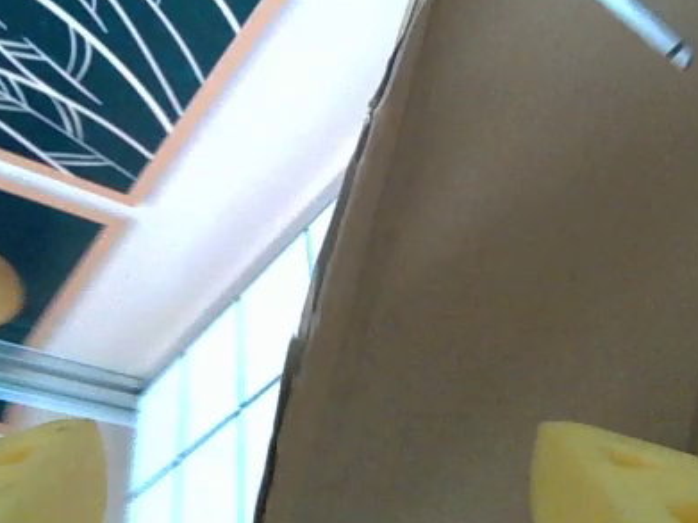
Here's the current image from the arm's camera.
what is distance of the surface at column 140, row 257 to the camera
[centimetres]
59.3 cm
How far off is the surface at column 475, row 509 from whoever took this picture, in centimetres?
17.4 cm
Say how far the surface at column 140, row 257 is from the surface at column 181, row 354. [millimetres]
105 mm
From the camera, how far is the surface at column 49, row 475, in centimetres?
7.7 cm
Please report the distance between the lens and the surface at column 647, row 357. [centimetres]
22.4 cm
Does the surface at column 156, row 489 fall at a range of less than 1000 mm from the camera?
Yep
